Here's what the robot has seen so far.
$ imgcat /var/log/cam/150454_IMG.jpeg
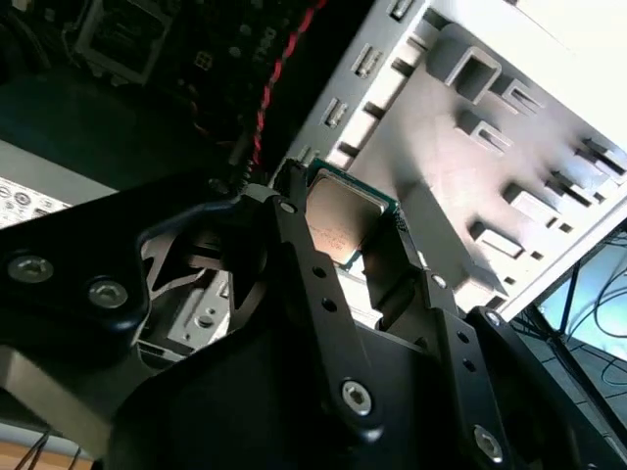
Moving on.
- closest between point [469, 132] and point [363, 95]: point [363, 95]
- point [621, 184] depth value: 37.2 centimeters
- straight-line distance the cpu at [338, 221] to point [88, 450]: 10.8 centimeters
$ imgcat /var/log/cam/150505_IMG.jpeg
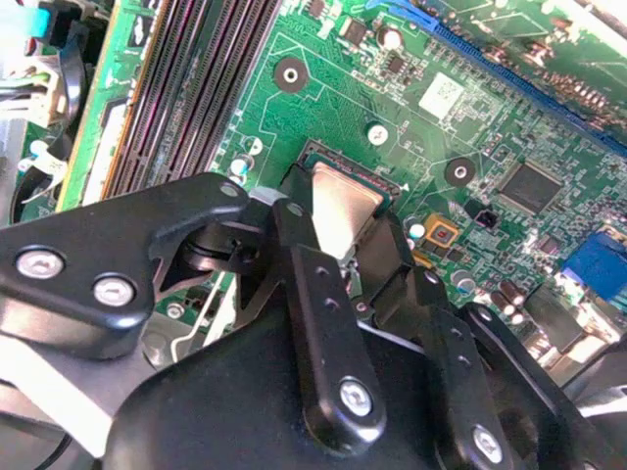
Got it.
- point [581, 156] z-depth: 15.2 centimeters
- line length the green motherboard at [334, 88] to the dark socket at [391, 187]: 4.4 centimeters
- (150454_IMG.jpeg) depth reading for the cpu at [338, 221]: 15.0 centimeters
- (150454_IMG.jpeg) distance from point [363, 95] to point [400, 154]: 20.1 centimeters
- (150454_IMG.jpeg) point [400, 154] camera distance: 33.9 centimeters
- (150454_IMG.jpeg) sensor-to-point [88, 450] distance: 6.0 centimeters
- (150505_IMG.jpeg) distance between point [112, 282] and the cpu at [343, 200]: 10.1 centimeters
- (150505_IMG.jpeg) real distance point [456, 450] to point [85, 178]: 13.1 centimeters
